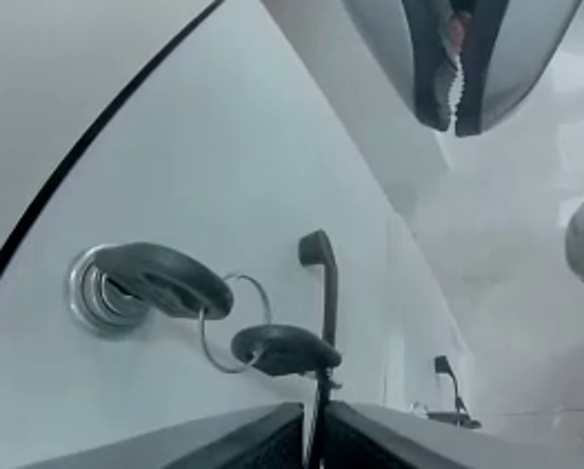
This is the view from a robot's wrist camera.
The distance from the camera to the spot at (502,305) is 59.2 cm.
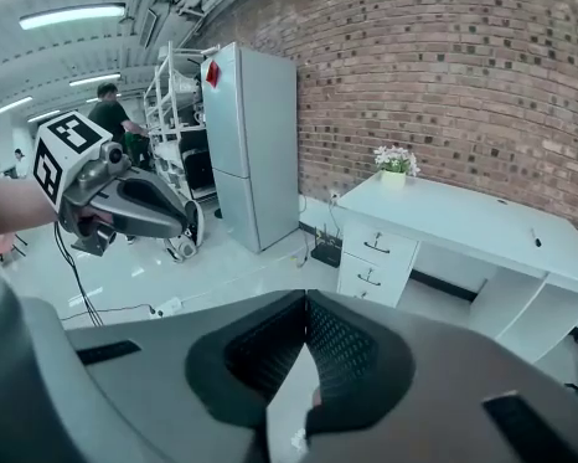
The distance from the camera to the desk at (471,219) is 56.0 cm.
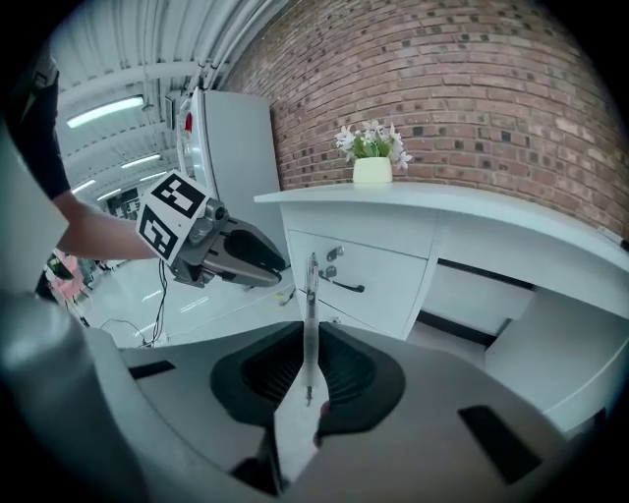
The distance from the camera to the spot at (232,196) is 93.8 cm.
